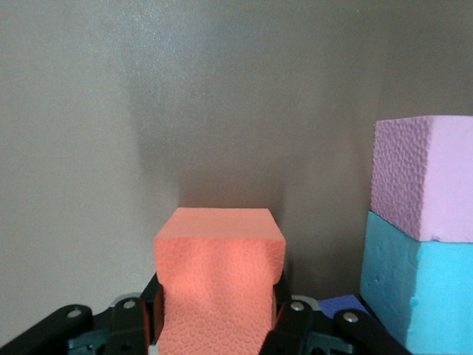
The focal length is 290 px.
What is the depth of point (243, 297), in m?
0.132
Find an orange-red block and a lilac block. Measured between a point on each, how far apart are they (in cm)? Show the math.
Orange-red block: at (220, 255), depth ≈ 12.9 cm
Lilac block: at (423, 158), depth ≈ 13.3 cm
Difference in the image plane ≈ 10.4 cm
Depth difference = 13.3 − 12.9 = 0.4 cm
Distance = √(difference in the image plane² + depth difference²) = √(10.4² + 0.4²) = 10.4 cm
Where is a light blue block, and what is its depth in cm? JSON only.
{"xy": [416, 282], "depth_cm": 14.0}
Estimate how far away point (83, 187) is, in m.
0.179
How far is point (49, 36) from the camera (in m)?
0.164
